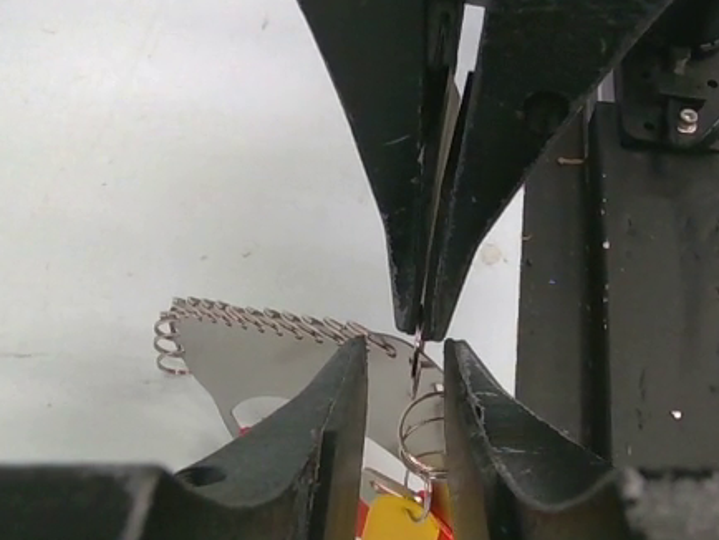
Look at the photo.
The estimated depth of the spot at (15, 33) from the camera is forty-one centimetres.
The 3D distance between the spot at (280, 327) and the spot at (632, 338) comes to seventeen centimetres.
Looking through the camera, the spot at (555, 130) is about ten centimetres away.
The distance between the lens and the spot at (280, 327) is twenty-two centimetres.
